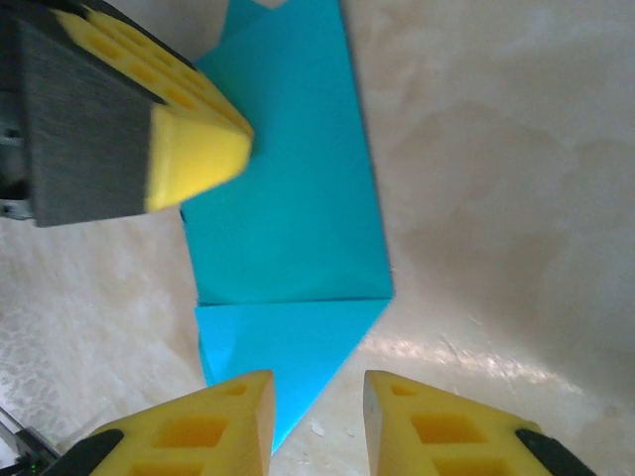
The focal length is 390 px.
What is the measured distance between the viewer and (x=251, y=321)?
168 millimetres

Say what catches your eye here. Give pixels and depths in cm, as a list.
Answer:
- paper (288,228): 14.6 cm

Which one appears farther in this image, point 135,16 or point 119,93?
point 135,16

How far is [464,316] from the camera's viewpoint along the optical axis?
4.45 inches

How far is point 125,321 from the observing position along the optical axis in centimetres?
24.6

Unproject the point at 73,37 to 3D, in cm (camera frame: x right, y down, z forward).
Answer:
(-6.5, -5.5, 10.3)

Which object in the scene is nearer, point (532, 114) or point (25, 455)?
point (532, 114)

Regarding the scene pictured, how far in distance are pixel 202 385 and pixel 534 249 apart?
174 millimetres

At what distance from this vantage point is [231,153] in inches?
5.29

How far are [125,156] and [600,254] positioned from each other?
5.00 inches

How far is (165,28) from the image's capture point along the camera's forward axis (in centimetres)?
16.7

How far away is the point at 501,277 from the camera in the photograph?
0.105 m

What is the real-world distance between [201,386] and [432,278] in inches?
5.79

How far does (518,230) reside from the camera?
10.0cm

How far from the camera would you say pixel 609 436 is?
9.7 cm

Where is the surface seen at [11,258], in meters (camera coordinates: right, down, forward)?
(-0.292, 0.015, 0.368)

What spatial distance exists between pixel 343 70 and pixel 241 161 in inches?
1.86
